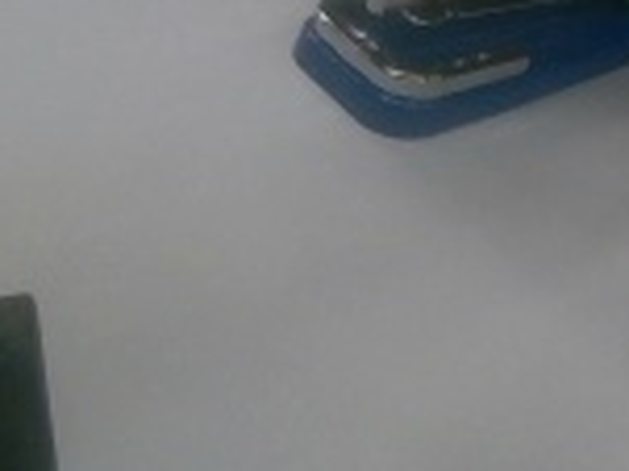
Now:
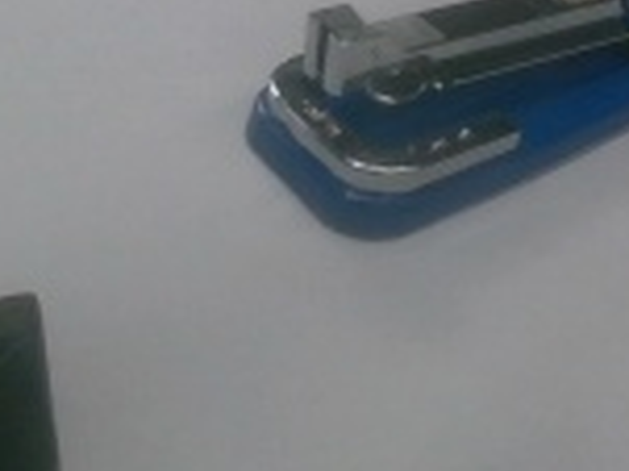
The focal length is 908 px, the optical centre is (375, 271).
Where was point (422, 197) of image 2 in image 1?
[446, 107]
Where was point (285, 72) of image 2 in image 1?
[330, 1]
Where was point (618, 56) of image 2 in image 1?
[614, 6]
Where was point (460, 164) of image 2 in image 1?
[479, 80]
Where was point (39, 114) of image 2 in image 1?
[116, 28]
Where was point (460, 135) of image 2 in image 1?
[479, 57]
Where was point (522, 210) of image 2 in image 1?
[528, 125]
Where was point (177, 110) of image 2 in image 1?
[233, 32]
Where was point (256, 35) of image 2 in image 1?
out of view
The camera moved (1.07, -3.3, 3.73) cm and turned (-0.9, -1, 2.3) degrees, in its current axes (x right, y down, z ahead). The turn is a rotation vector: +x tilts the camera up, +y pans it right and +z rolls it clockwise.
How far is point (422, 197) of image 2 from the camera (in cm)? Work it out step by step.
In image 1: (446, 107)
Lens distortion: small
Corrected for the turn = (446, 107) rotated by (0.9, 1, -2.3) degrees = (455, 89)
Parallax in y = 89 − 197 = -108 px
Pixels from centre = 89 − 271 = -182 px
Depth = (focal length × move down − pixels from centre × move ahead) ÷ parallax = (908 × (-3.3) − (-182) × 3.73) ÷ (-108) = (-2996.4 − (-678.86)) ÷ (-108) = -2317.54 ÷ (-108) = 21.5 cm
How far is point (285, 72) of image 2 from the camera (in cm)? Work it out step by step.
In image 1: (330, 1)
Lens distortion: small
Corrected for the turn = (330, 1) rotated by (0.9, 1, -2.3) degrees = (335, -13)
Parallax in y = -13 − 72 = -85 px
Pixels from centre = -13 − 271 = -284 px
Depth = (focal length × move down − pixels from centre × move ahead) ÷ parallax = (908 × (-3.3) − (-284) × 3.73) ÷ (-85) = (-2996.4 − (-1059.32)) ÷ (-85) = -1937.08 ÷ (-85) = 22.8 cm
